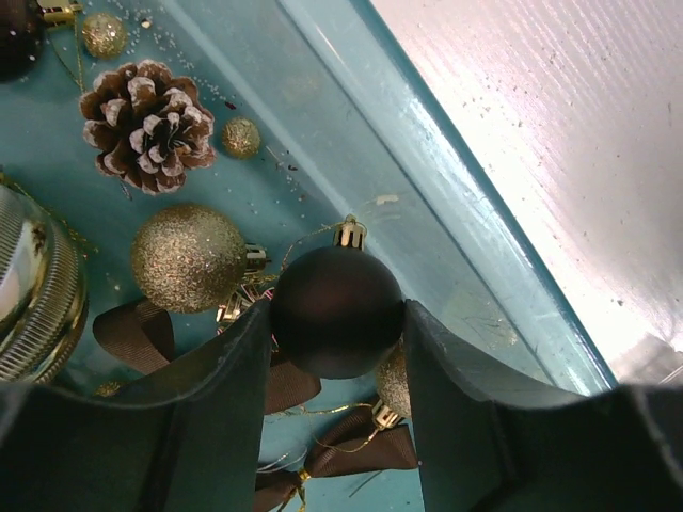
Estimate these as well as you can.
[request] Rejecting the object shown higher in the frame, which of the dark brown ball ornament or the frosted pinecone would be chosen?
[reply] The dark brown ball ornament.
[request] Sweeping sideways from the photo's centre, which direction gets you to the frosted pinecone before you hit the edge, right or left?
[reply] Left.
[request] Is it untrue that the frosted pinecone is not left of the dark brown ball ornament?
[reply] Yes.
[request] Which way, right or left in the camera's view, would the gold glitter ball move if kicked on the side turned away from the dark brown ball ornament?
[reply] Right.
[request] Is the gold glitter ball neither right of the centre nor in the exact middle of the photo?
[reply] Yes.
